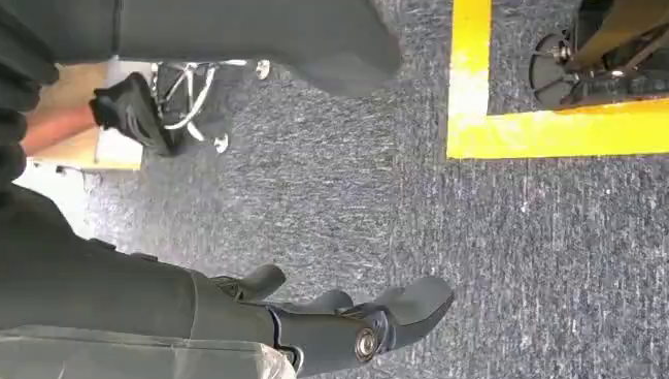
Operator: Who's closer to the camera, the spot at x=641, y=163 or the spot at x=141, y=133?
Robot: The spot at x=641, y=163
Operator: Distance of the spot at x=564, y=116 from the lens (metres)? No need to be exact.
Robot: 0.55 meters
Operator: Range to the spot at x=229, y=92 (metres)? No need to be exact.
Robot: 1.03 meters
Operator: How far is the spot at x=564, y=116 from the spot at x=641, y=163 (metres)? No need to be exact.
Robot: 0.10 meters
